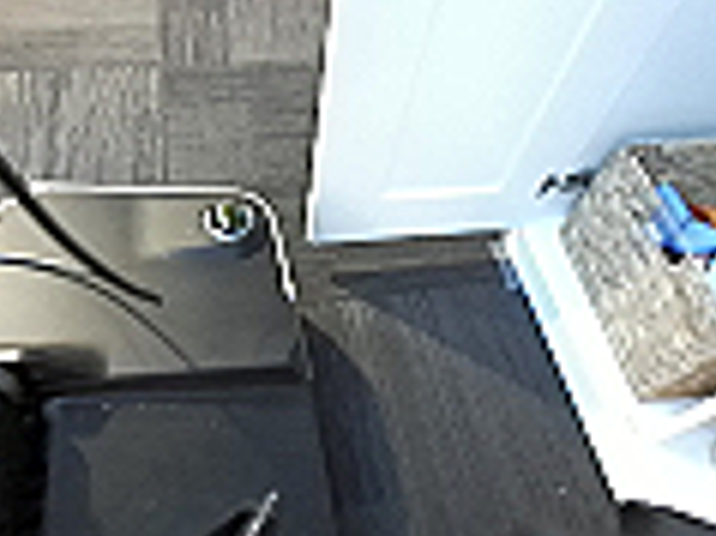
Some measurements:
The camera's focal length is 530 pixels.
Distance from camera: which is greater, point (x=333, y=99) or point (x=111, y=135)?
point (x=111, y=135)

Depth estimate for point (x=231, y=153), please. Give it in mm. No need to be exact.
1030 mm

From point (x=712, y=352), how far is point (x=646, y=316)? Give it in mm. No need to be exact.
101 mm

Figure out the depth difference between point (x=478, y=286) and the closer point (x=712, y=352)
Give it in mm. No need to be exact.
321 mm

